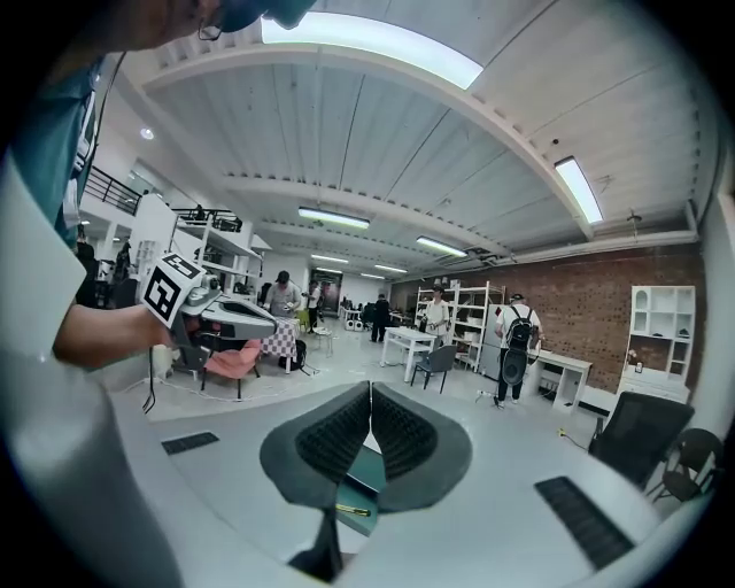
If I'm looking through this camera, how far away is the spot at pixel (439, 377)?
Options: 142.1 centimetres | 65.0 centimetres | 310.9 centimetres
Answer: 310.9 centimetres
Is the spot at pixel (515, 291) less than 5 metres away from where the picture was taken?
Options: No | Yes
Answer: Yes
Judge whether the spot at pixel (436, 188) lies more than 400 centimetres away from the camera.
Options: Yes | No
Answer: No
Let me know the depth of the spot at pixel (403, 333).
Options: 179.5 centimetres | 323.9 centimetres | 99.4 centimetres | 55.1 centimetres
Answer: 323.9 centimetres
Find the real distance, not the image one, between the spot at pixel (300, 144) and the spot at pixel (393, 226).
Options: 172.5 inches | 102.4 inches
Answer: 102.4 inches
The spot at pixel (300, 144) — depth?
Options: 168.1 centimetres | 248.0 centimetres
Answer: 168.1 centimetres
